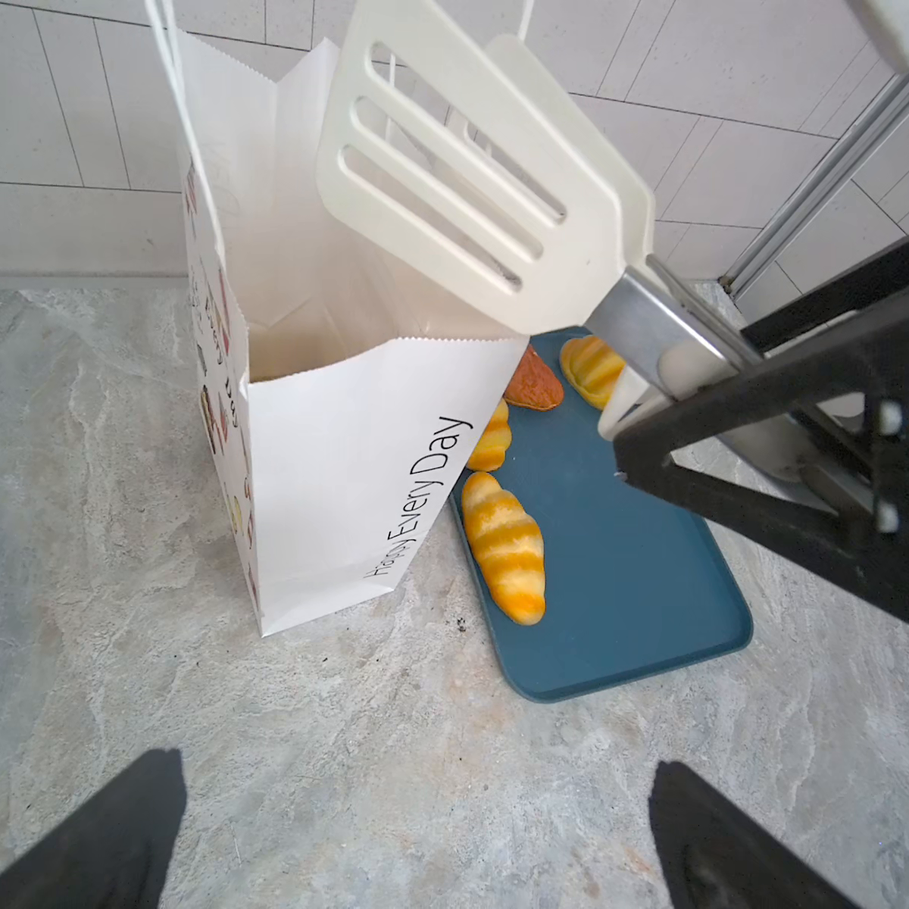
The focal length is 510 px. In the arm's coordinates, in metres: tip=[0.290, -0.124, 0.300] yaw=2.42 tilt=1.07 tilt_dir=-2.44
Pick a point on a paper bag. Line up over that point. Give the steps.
Paper bag: at (355, 370)
Going straight down, the gripper lands at: (301, 825)
Error right in the picture: about -0.015 m, ignoring height (the point only appears right of the landing spot because of the viewpoint)
Error up in the picture: about 0.116 m
Picture right, in the arm's axes = (cos(yaw), sin(yaw)) = (cos(2.42), sin(2.42)) = (-0.751, 0.661)
Picture up, in the arm's axes = (-sin(yaw), cos(yaw)) = (-0.661, -0.751)
Move = error right * picture right + error up * picture up = -0.015 * (-0.751, 0.661) + 0.116 * (-0.661, -0.751) = (-0.065, -0.097) m
New position = tip + move = (0.290, -0.124) + (-0.065, -0.097) = (0.225, -0.221) m
Length of the move = sqrt((-0.065)^2 + (-0.097)^2) = 0.117 m
Lined up to begin with (within 0.02 m)? 0.117 >= 0.02, so no
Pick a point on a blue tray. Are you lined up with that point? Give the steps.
Blue tray: at (643, 598)
Going straight down, the gripper lands at: (301, 825)
Error right in the picture: about 0.297 m
Error up in the picture: about 0.167 m
Picture right, in the arm's axes = (cos(yaw), sin(yaw)) = (cos(2.42), sin(2.42)) = (-0.751, 0.661)
Picture up, in the arm's axes = (-sin(yaw), cos(yaw)) = (-0.661, -0.751)
Move = error right * picture right + error up * picture up = 0.297 * (-0.751, 0.661) + 0.167 * (-0.661, -0.751) = (-0.333, 0.071) m
New position = tip + move = (0.290, -0.124) + (-0.333, 0.071) = (-0.043, -0.053) m
Length of the move = sqrt((-0.333)^2 + 0.071^2) = 0.340 m
Lined up (within 0.02 m)? 0.340 >= 0.02, so no
